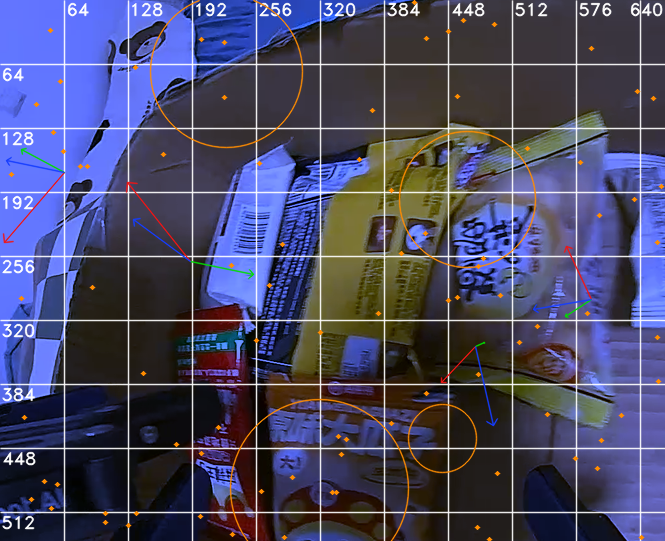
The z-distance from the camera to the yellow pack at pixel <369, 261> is 18 centimeters.
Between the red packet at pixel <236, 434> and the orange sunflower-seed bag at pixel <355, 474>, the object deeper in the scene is the red packet.
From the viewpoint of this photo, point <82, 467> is 6 centimeters away.
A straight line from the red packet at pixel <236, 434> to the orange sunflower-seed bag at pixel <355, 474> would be 7 centimeters long.
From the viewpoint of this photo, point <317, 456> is 15 centimeters away.
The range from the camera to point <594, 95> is 15 centimeters.
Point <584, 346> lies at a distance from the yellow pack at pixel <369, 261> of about 9 centimeters.
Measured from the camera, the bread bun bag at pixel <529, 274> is 15 centimeters away.
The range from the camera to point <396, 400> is 15 centimeters.
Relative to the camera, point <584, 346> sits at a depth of 13 centimeters.
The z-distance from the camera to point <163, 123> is 22 centimeters.
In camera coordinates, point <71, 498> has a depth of 6 centimeters.
